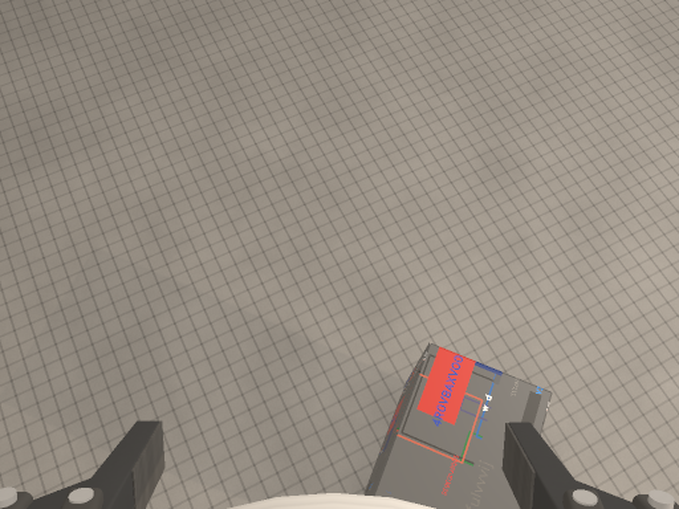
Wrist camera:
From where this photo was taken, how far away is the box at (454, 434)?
The box at (454, 434) sits about 9.5 in away.
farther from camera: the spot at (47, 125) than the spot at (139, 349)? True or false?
true
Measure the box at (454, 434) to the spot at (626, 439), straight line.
Roughly 5.4 in.
